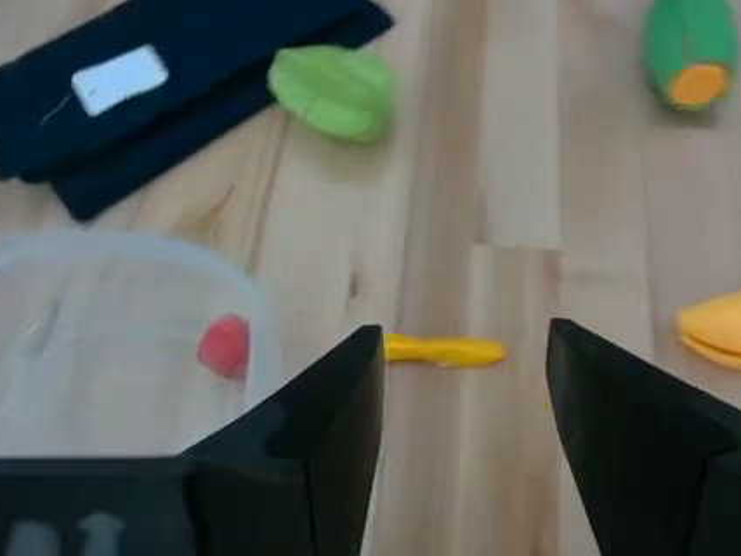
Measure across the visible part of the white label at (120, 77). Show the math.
Real size ~ 5.2 cm
Edge pixels: (79, 97), (159, 59)
Apparent size = sqrt((159 - 79)**2 + (97 - 59)**2) = 89 px
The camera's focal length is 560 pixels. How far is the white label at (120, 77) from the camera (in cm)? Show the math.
Depth = focal length * real size / apparent size = 560 * 5.2 / 89 = 32.7 cm
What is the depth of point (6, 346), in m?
0.28
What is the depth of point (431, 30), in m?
0.36
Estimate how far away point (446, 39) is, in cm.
35.3
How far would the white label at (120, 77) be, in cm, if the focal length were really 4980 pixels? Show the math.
Depth = focal length * real size / apparent size = 4980 * 5.2 / 89 = 291.0 cm
